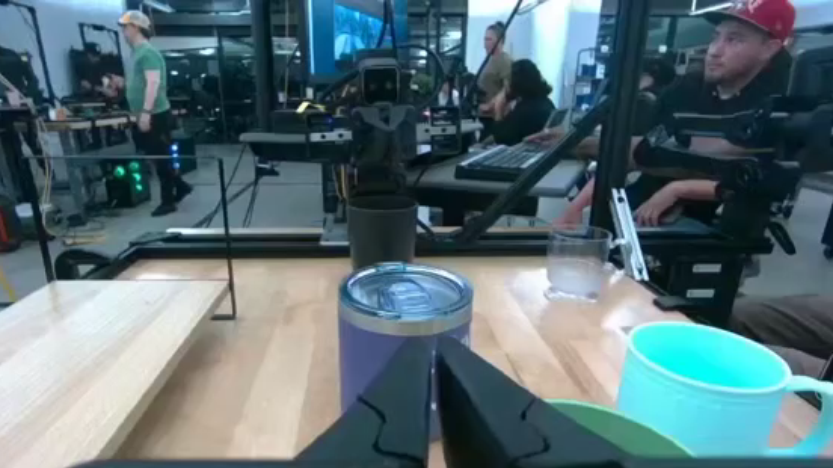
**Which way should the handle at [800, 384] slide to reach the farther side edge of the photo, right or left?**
Left.

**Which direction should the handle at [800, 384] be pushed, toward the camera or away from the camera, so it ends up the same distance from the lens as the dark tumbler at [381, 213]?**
Away from the camera.

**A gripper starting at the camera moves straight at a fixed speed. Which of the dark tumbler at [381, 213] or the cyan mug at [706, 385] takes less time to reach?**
The cyan mug.

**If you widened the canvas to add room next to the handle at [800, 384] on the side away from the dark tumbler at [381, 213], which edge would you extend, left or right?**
Right.

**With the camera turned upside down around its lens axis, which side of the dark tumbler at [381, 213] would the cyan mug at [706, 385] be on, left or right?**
Left.

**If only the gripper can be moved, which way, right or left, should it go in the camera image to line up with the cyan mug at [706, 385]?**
Right.

